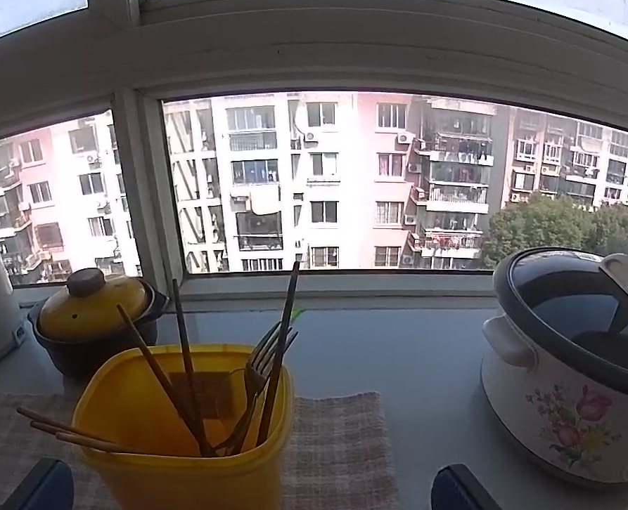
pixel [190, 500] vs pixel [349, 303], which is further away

pixel [349, 303]

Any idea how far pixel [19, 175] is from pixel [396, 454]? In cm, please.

67.9 cm

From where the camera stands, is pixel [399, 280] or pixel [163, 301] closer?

pixel [163, 301]

